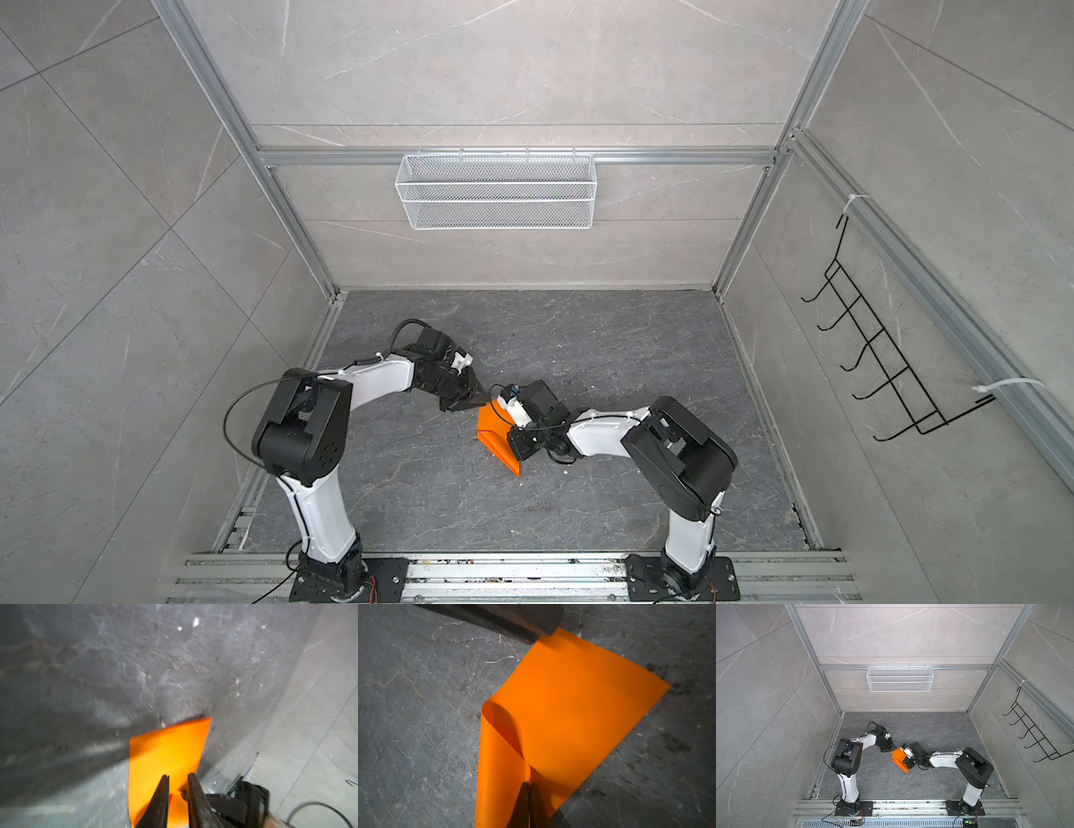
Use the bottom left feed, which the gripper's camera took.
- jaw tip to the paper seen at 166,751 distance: 0.031 m.
